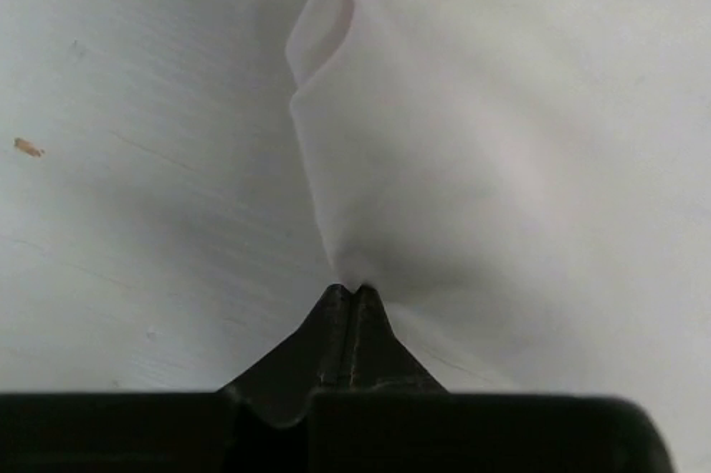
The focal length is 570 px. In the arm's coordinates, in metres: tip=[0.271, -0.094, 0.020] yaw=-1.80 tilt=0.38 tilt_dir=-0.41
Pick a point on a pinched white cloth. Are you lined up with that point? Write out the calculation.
Pinched white cloth: at (566, 106)
Going straight down, the gripper lands at: (351, 276)
Error right in the image ≈ 0.053 m
Error up in the image ≈ 0.048 m
Image right, in the arm's axes = (cos(yaw), sin(yaw)) = (cos(-1.80), sin(-1.80)) = (-0.227, -0.974)
Image up, in the arm's axes = (-sin(yaw), cos(yaw)) = (0.974, -0.227)
Move = error right * image right + error up * image up = 0.053 * (-0.227, -0.974) + 0.048 * (0.974, -0.227) = (0.035, -0.063) m
Target = tip + move = (0.271, -0.094) + (0.035, -0.063) = (0.306, -0.157) m
Length of the move = sqrt(0.035^2 + (-0.063)^2) = 0.072 m
Lined up (within 0.02 m)? 0.072 >= 0.02, so no
